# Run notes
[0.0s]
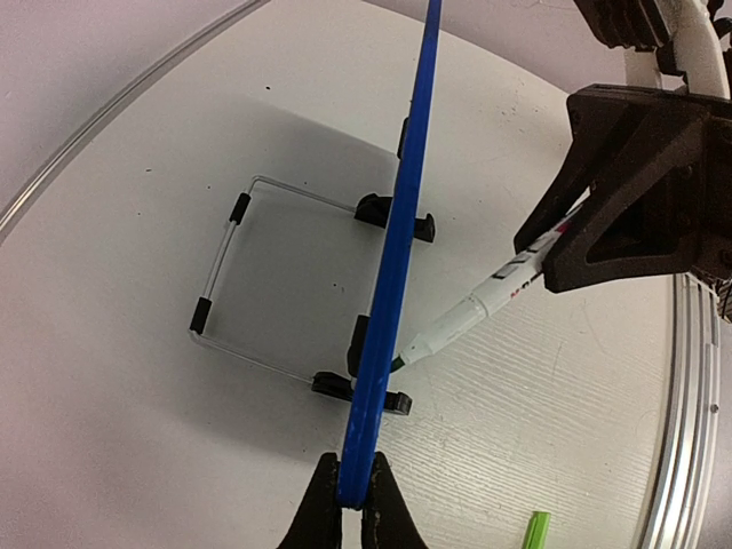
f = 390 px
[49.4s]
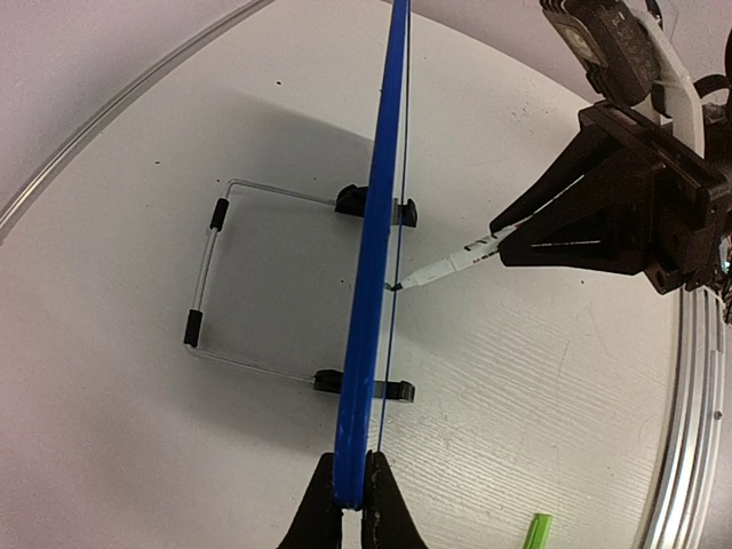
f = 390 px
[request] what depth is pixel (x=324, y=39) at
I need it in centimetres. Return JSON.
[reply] {"estimate_cm": 47.4}
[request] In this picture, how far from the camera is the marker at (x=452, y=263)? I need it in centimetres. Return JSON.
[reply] {"estimate_cm": 19.2}
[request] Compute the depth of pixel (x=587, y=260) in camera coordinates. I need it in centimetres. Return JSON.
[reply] {"estimate_cm": 17.3}
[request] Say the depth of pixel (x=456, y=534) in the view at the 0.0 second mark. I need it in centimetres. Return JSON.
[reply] {"estimate_cm": 24.2}
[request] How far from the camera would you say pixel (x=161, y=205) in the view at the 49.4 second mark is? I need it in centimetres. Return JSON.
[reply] {"estimate_cm": 32.6}
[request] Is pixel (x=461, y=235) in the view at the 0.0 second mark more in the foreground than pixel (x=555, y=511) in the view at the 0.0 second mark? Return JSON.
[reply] {"estimate": false}
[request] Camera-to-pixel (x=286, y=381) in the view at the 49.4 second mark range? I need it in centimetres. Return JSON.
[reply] {"estimate_cm": 27.8}
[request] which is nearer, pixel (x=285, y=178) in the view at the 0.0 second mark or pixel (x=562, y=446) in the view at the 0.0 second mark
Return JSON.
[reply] {"estimate": "pixel (x=562, y=446) in the view at the 0.0 second mark"}
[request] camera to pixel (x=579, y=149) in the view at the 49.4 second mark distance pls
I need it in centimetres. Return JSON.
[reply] {"estimate_cm": 17.3}
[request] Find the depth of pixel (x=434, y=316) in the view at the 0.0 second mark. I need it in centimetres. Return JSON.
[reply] {"estimate_cm": 32.2}
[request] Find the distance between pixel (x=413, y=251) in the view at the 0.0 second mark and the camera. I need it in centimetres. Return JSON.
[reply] {"estimate_cm": 34.6}
